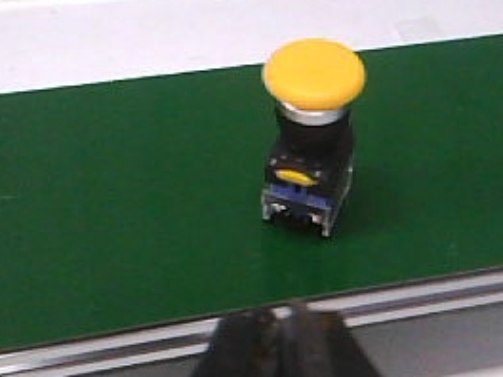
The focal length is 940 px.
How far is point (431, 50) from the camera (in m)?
0.483
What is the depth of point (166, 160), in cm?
41.9
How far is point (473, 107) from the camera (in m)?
0.450
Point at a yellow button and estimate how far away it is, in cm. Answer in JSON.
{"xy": [317, 73], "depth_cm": 34.1}
